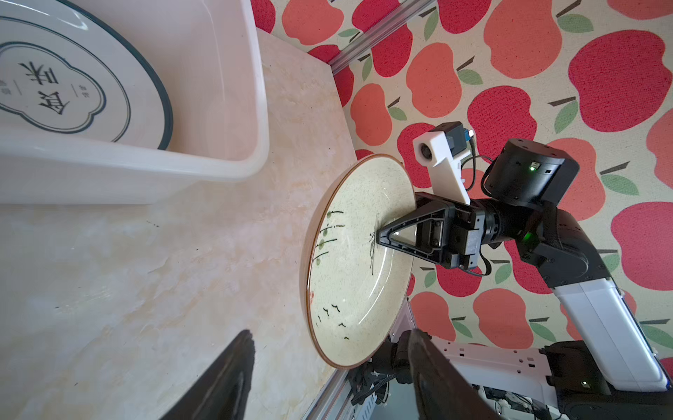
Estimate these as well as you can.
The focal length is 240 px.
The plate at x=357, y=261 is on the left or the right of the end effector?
Right for the plate at x=357, y=261.
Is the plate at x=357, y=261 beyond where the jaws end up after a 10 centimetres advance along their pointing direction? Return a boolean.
true
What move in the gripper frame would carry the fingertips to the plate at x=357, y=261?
It's 2.8 centimetres right, 6.4 centimetres down and 12.4 centimetres forward in the gripper's frame.
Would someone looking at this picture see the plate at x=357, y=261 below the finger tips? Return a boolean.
False.
